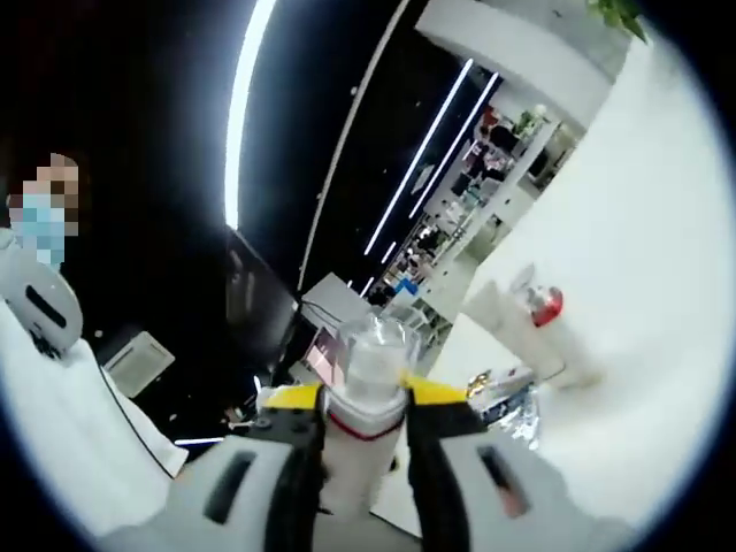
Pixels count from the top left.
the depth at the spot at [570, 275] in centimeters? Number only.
34.0
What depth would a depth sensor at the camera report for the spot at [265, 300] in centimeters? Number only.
69.0
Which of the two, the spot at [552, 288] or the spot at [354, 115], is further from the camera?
spot at [354, 115]
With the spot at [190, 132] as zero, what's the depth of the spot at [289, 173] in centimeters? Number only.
129.3
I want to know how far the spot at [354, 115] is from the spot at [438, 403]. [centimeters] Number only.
308.5
